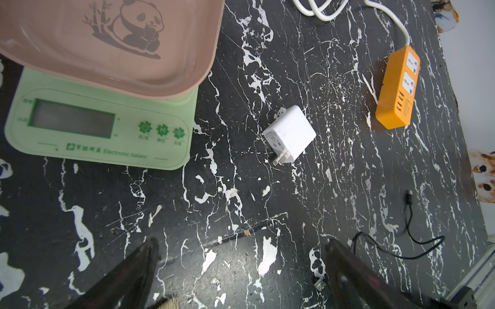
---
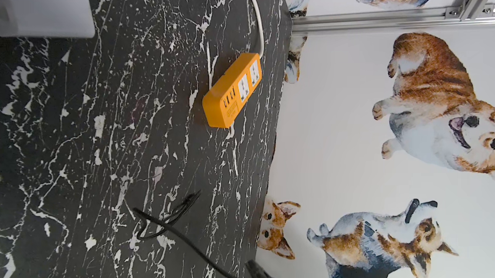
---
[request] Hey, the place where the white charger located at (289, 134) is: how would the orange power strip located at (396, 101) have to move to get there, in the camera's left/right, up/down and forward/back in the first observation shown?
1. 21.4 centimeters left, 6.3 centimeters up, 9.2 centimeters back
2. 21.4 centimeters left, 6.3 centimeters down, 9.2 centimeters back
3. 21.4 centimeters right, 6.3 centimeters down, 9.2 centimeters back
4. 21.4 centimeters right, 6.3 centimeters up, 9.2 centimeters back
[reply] 2. 21.4 centimeters left, 6.3 centimeters down, 9.2 centimeters back
